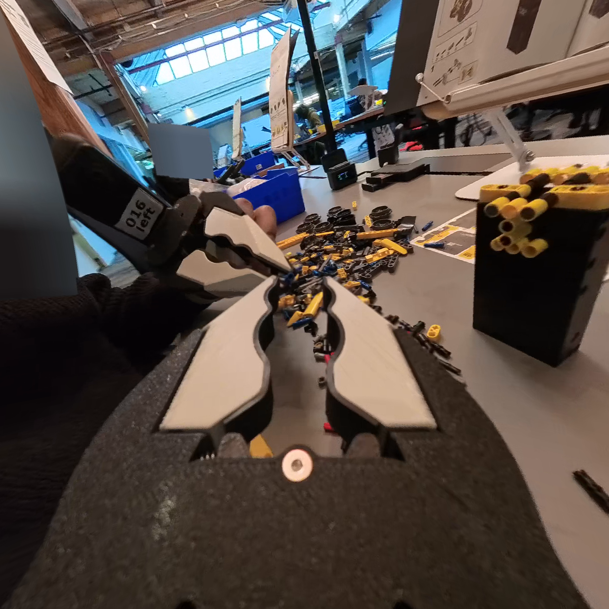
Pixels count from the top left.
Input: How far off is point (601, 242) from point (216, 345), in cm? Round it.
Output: 18
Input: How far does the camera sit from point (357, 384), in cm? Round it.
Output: 7
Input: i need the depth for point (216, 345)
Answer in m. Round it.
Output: 0.09
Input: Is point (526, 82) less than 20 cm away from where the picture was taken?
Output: No
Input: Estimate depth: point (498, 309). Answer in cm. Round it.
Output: 18
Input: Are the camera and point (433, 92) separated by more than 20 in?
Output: No
